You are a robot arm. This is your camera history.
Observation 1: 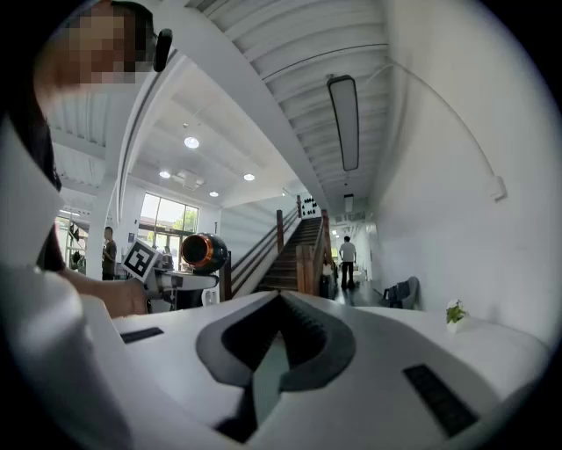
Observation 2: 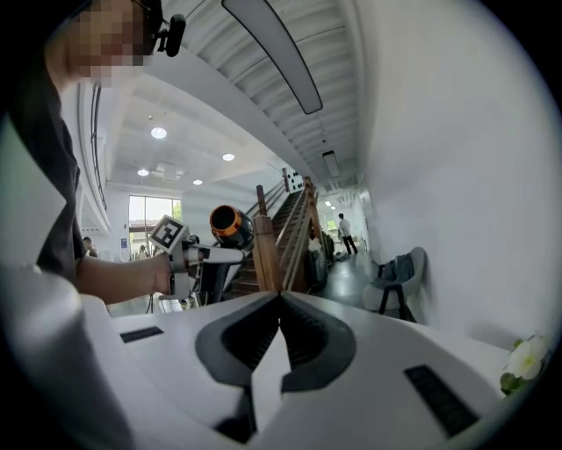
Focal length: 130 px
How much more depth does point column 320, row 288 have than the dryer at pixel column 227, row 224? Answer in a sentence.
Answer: Seen from the camera, point column 320, row 288 lies further off than the dryer at pixel column 227, row 224 by about 2.09 meters.
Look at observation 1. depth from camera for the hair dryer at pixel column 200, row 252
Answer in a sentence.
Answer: The range from the camera to the hair dryer at pixel column 200, row 252 is 0.24 meters.
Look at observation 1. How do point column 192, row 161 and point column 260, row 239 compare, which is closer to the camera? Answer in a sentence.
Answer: Weighing point column 192, row 161 against point column 260, row 239 for camera distance, the nearer is point column 260, row 239.
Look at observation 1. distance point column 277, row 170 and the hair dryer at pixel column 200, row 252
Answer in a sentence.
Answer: As the crow flies, point column 277, row 170 to the hair dryer at pixel column 200, row 252 is 6.77 meters.
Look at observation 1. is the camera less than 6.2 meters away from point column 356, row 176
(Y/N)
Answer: Y
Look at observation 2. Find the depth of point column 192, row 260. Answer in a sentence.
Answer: From the lens, point column 192, row 260 is about 0.23 meters away.
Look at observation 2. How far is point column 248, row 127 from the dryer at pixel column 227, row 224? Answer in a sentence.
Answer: The vector from point column 248, row 127 to the dryer at pixel column 227, row 224 has a length of 1.61 meters.
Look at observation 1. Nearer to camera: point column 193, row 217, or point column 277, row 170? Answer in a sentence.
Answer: Point column 193, row 217 and point column 277, row 170 differ in depth, and the closer of them is point column 277, row 170.
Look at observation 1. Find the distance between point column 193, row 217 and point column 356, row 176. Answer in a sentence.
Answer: Point column 193, row 217 and point column 356, row 176 sit about 8.86 meters from each other.
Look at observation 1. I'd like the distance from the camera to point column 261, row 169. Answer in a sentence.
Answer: The depth at point column 261, row 169 is 6.40 meters.
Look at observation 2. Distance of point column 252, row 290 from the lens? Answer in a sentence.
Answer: Seen from the camera, point column 252, row 290 lies at a depth of 1.98 meters.
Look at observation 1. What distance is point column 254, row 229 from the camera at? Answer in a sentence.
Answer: The estimated depth of point column 254, row 229 from the camera is 3.09 meters.
